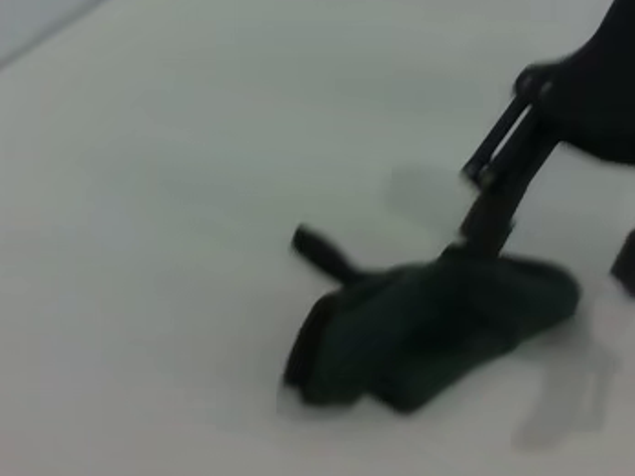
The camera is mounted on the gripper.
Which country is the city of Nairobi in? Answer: Nairobi is in Kenya.
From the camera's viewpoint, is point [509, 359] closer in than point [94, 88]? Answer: Yep
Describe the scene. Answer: A dark green, cloth-like item lies crumpled on a pale, plain surface, with a short dark piece sticking out of it. A black gripper reaches in from the right and touches it. The picture is quite blurry.
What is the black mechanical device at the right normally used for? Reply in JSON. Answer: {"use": "gripping and moving objects"}
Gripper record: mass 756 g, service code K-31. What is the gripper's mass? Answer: 756 g
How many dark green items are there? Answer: There is one dark green item.
